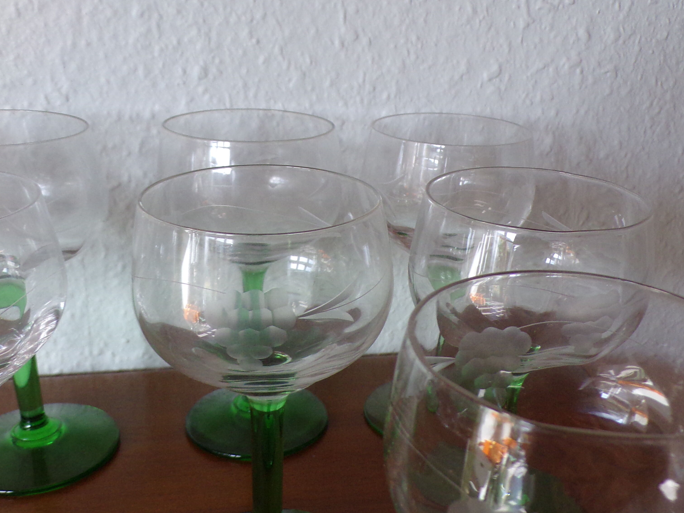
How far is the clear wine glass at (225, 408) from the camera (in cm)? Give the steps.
Opposite edges: (245, 109), (245, 461)
Physical size ≈ 15.2 cm
Size in the image = 461 − 109 = 352 px
Focal length ≈ 810 px
Depth = focal length × physical size ÷ size in the image = 810 × 15.2 ÷ 352 = 35.0 cm
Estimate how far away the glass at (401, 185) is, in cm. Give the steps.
Opposite edges: (527, 131), (367, 420)
Physical size ≈ 14.8 cm
Size in the image = √((527 − 367)² + (420 − 131)²) = 330 px
Depth = focal length × physical size ÷ size in the image = 810 × 14.8 ÷ 330 = 36.3 cm
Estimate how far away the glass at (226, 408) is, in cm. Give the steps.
Opposite edges: (244, 108), (244, 461)
Physical size ≈ 15.2 cm
Size in the image = 461 − 108 = 353 px
Depth = focal length × physical size ÷ size in the image = 810 × 15.2 ÷ 353 = 34.9 cm
